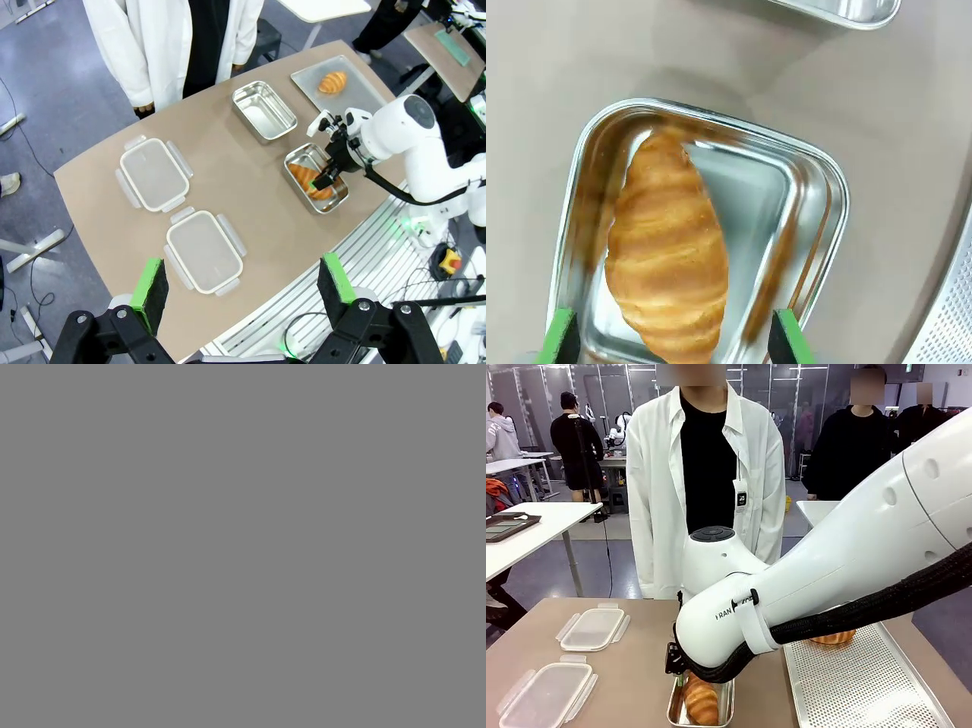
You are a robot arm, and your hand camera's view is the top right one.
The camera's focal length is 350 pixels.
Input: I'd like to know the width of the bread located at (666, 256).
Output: About 6.3 centimetres.
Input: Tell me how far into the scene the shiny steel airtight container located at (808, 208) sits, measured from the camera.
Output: About 17.8 centimetres.
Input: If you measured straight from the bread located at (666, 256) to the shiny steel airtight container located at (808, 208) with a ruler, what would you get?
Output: About 8.0 centimetres.
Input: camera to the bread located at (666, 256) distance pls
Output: About 16.9 centimetres.
